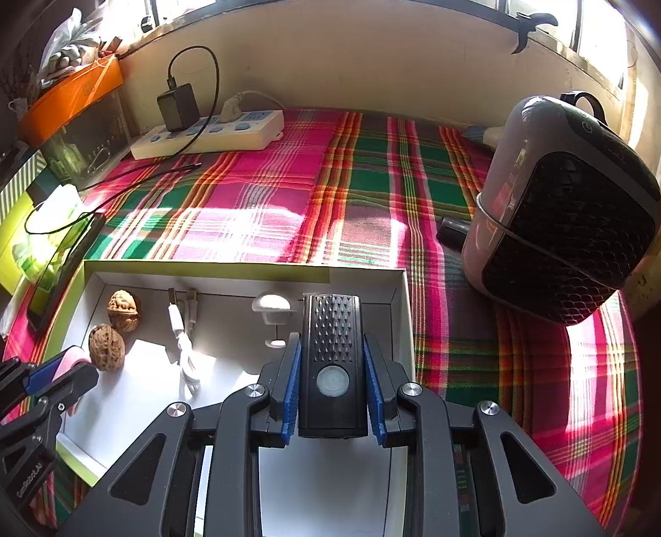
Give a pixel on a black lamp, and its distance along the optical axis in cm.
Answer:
(332,364), 10.3 cm

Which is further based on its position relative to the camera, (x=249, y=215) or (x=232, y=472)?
(x=249, y=215)

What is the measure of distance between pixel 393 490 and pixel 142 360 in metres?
0.169

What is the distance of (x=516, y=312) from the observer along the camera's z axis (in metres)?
0.148

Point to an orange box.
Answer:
(70, 98)

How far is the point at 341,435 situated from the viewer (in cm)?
8.7

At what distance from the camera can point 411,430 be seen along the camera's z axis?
0.212 feet

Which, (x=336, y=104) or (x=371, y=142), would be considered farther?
(x=336, y=104)

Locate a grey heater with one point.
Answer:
(559, 208)

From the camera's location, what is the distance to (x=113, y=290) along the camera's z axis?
0.538 ft

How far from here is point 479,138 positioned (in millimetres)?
270

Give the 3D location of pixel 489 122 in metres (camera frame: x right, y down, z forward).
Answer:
(0.245, -0.228, 0.299)

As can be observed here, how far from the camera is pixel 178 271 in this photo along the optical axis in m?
0.139

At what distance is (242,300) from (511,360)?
0.581 feet

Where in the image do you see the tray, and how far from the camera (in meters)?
[399, 305], 0.128 meters

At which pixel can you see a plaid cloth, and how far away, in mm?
[268,195], 221 mm

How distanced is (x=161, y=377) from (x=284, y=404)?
0.354 feet

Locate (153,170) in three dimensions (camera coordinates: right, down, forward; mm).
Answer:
(-248, -140, 284)

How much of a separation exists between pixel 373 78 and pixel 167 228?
33.6cm

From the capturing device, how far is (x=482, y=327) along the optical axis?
0.474ft

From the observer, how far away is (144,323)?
0.482ft

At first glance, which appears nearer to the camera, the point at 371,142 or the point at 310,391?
the point at 310,391
